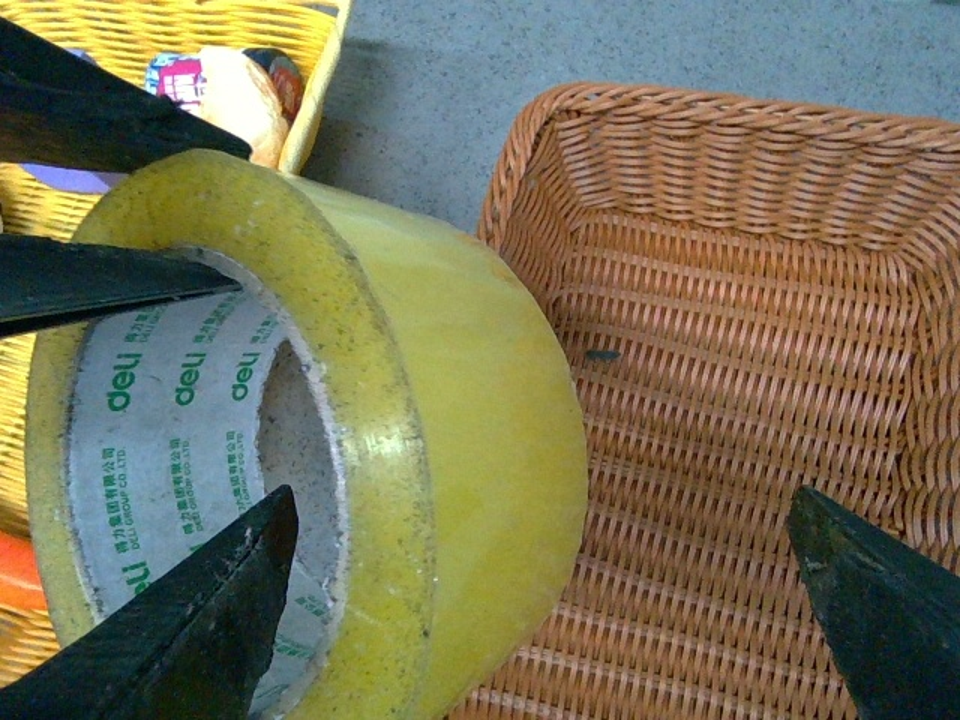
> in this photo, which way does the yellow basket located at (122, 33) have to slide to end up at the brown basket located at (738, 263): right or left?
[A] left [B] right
[B] right
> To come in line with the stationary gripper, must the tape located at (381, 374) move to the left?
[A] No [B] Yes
[A] No
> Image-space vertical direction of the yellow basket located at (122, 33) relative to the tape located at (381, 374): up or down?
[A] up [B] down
[A] up
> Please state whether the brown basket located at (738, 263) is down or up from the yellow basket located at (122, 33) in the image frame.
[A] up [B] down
[B] down
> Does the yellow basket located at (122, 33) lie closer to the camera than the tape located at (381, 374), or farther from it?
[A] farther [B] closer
[A] farther
